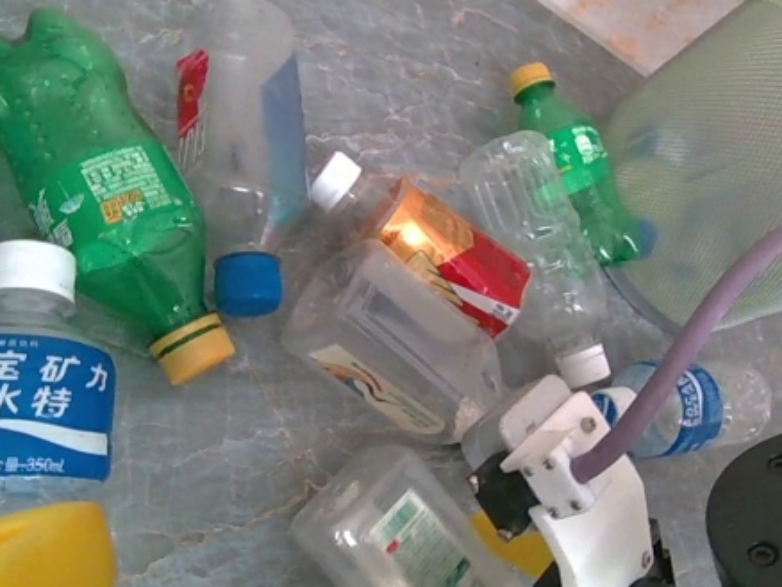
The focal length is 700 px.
L/R offset to the yellow-orange cap @ (193, 348)	Left by 0.105m
left/right shift for the blue-labelled bottle @ (11, 396)	Left by 0.141m
tool tip to the blue-labelled bottle @ (11, 396) along axis	0.113m
the soda-labelled bottle @ (102, 188) L-R distance from jaws	Left by 0.136m
